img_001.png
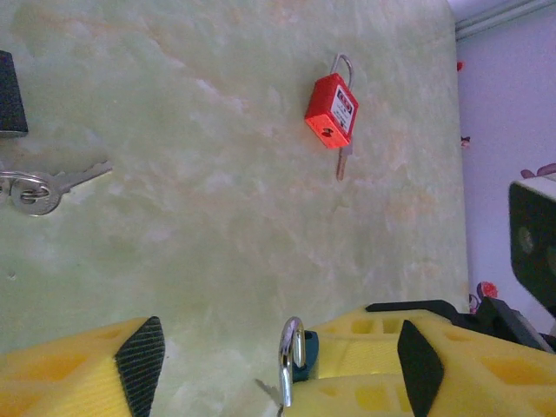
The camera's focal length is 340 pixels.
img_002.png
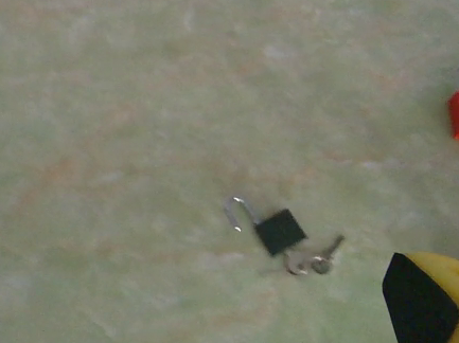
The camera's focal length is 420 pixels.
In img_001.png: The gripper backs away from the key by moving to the right.
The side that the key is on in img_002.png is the right.
